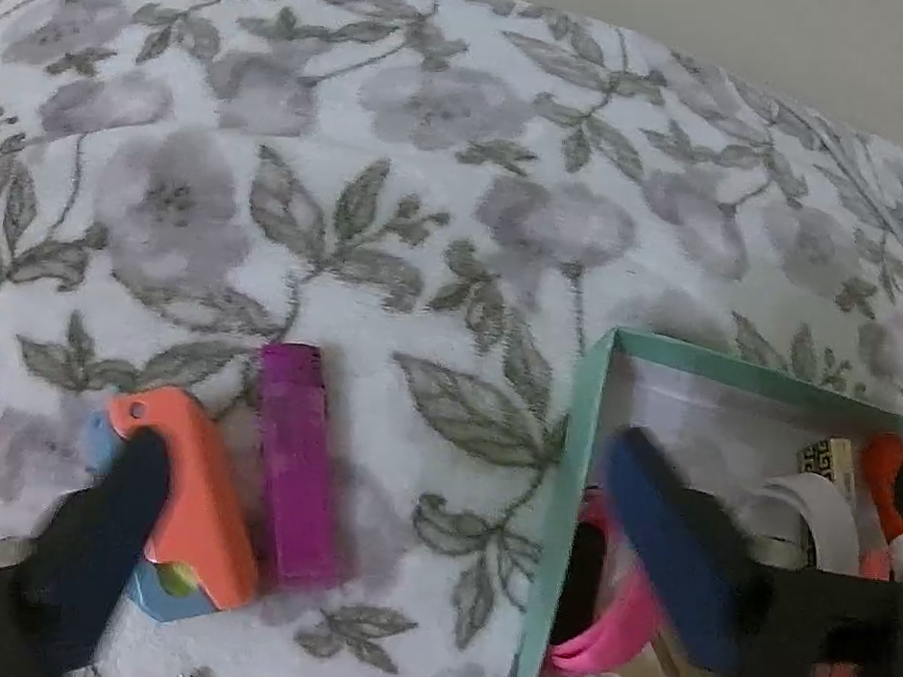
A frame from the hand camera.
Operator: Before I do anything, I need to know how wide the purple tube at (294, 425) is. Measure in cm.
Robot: 2.0
